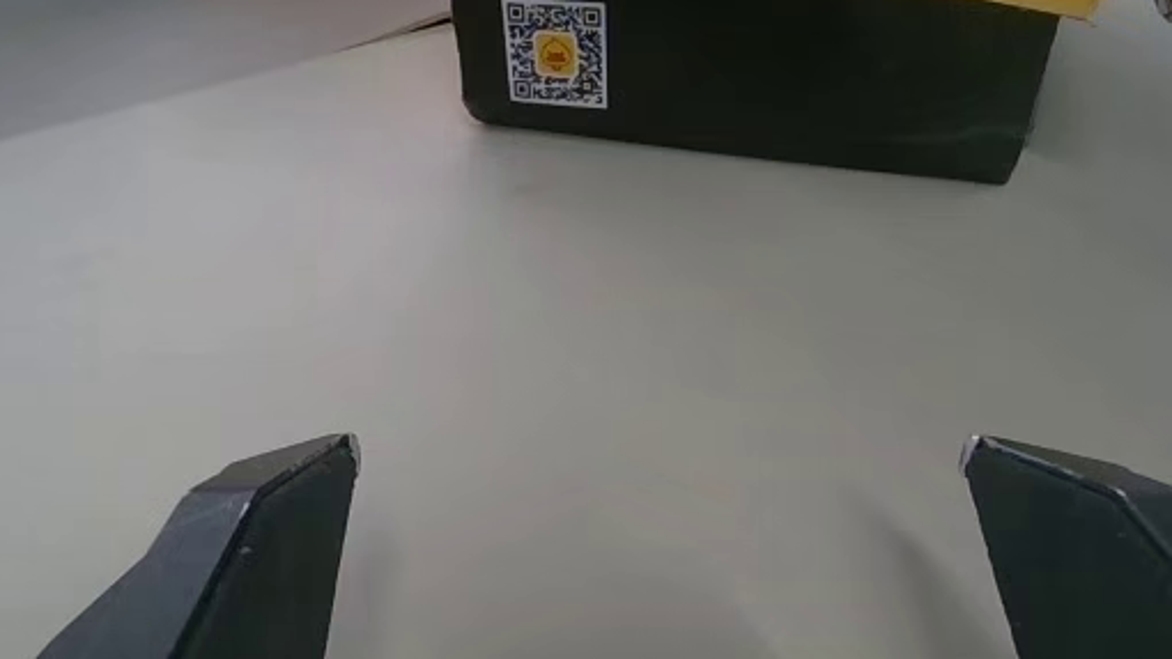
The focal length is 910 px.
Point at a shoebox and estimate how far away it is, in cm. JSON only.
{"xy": [851, 17], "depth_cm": 19.0}
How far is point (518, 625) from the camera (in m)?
0.12
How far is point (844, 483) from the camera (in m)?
0.14
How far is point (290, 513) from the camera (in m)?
0.08
